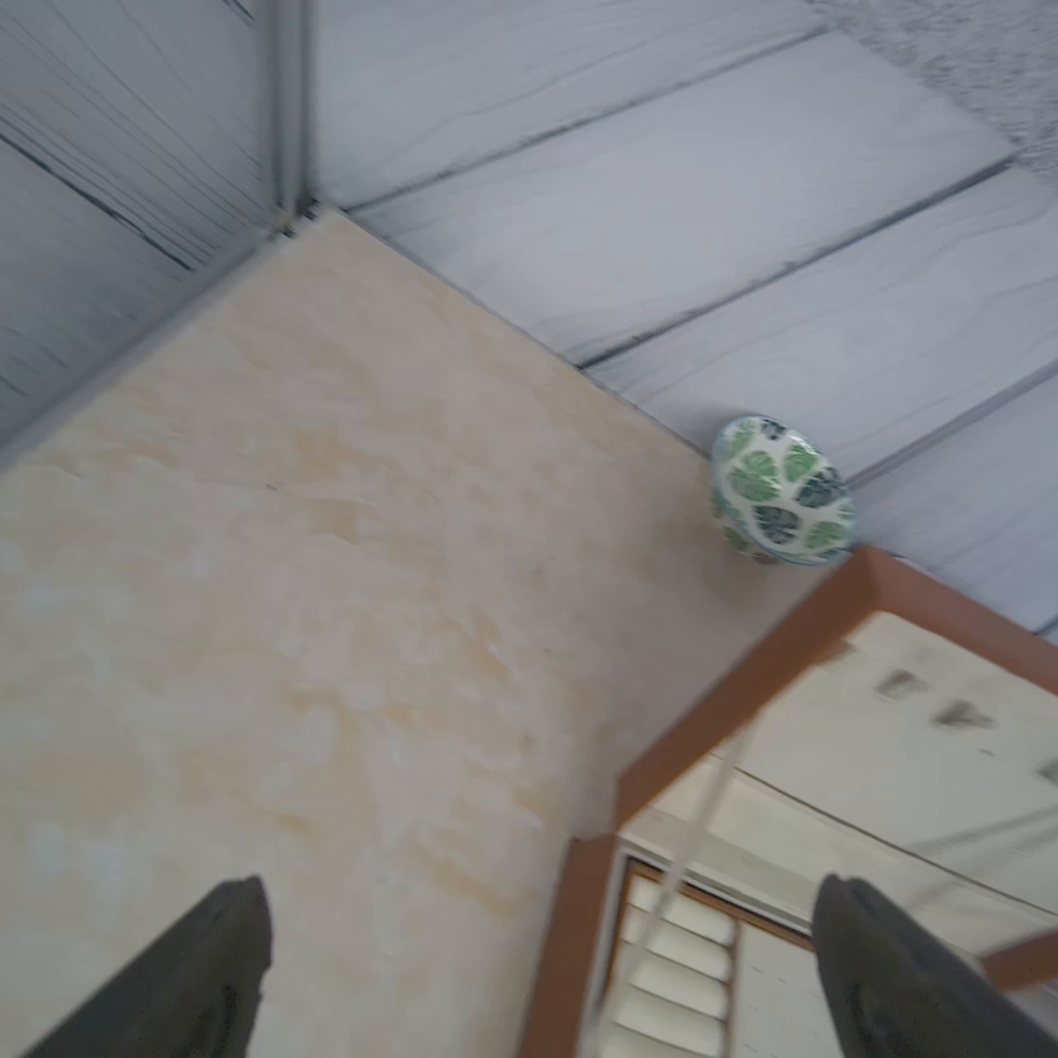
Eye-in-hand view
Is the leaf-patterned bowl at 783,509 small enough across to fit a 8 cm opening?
No
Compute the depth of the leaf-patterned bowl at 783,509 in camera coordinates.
Approximately 0.480 m
